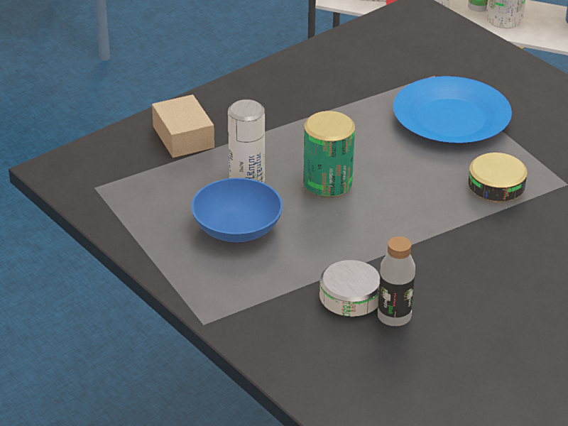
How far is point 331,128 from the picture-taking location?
2.07 m

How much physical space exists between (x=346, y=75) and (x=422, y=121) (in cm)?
18.2

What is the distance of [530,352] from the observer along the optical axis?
186.7 cm

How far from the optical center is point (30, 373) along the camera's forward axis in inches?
111.43

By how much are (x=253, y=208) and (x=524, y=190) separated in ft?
1.34

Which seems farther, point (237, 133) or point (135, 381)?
point (135, 381)

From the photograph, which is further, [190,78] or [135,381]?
[190,78]

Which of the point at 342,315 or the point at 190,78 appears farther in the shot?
the point at 190,78

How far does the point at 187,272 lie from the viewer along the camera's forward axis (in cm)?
198.7

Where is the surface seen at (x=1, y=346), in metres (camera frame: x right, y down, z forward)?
(-0.571, 0.271, 2.889)

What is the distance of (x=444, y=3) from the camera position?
3084 mm

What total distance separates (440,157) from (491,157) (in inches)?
3.58

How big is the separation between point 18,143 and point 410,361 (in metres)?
1.82

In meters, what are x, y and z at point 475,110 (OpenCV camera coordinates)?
(0.308, -0.165, 2.300)

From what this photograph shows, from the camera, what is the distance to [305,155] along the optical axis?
2101mm

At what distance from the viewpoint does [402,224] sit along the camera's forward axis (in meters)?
2.07

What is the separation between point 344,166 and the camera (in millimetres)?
2093
